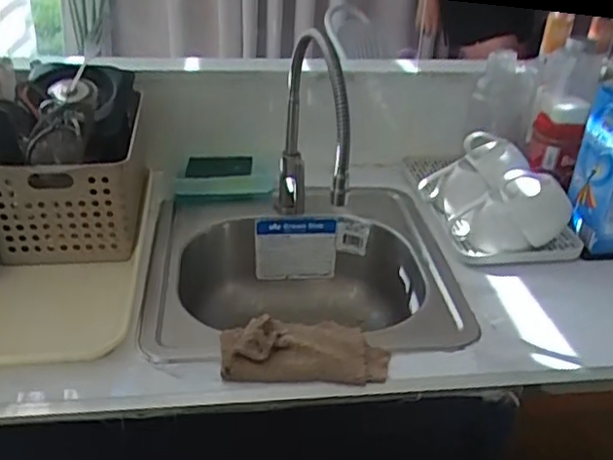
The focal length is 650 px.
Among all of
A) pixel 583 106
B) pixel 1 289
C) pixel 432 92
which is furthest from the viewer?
pixel 432 92

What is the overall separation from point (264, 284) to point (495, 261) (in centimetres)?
32.1

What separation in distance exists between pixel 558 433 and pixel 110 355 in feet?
1.582

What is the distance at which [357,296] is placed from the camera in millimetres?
957

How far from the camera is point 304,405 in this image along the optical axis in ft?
2.051

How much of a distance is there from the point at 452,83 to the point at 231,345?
2.000 ft

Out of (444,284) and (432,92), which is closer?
(444,284)

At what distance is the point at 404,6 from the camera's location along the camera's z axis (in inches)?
104.77

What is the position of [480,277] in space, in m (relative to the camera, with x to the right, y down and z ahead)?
(0.215, 0.058, 0.807)

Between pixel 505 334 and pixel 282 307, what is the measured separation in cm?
33.5

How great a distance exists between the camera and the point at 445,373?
0.662 meters

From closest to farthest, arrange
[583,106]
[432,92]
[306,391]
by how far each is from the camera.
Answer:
[306,391], [583,106], [432,92]

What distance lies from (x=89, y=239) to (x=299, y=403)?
0.329 metres

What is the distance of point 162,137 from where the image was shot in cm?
94.6

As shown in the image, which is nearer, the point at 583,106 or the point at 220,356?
the point at 220,356

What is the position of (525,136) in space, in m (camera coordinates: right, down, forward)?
(0.333, -0.141, 0.988)

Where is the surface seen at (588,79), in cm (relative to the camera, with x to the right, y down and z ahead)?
(40.2, -21.4, 92.9)

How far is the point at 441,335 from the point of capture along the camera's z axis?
70.6 centimetres

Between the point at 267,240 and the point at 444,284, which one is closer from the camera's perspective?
the point at 444,284

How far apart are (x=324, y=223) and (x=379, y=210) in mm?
101

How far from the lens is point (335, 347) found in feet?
2.154

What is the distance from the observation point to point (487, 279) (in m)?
0.810

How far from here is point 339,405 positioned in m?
0.631
